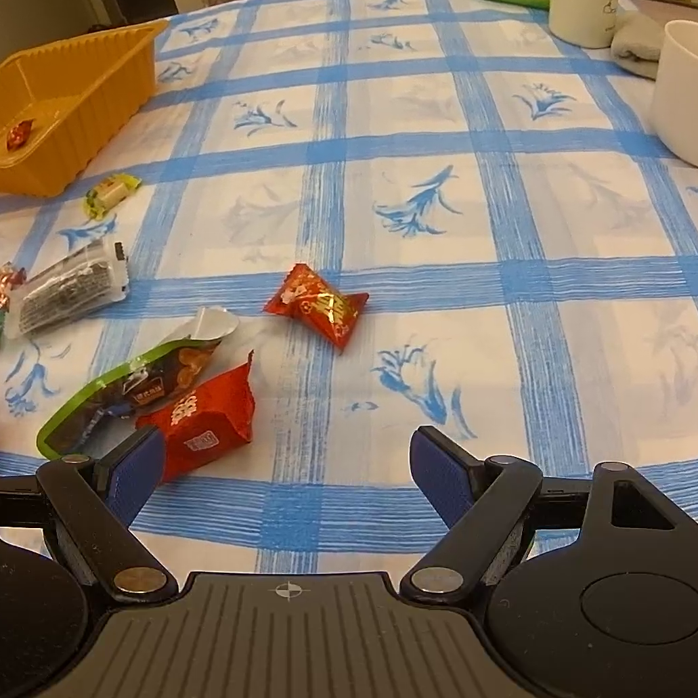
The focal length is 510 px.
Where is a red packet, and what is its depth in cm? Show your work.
Pixel: (208, 423)
Edge pixels: (193, 391), (227, 452)
Size in the image = √((227 - 193)² + (452 - 391)²) = 70 px
True size ≈ 3.0 cm
Depth = focal length × true size / size in the image = 510 × 3.0 / 70 = 21.9 cm
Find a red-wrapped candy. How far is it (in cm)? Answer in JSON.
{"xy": [306, 298], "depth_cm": 23.8}
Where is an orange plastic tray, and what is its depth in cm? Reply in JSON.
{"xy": [72, 105], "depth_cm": 34.0}
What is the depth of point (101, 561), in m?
0.060
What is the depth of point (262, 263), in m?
0.284
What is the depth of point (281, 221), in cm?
30.1
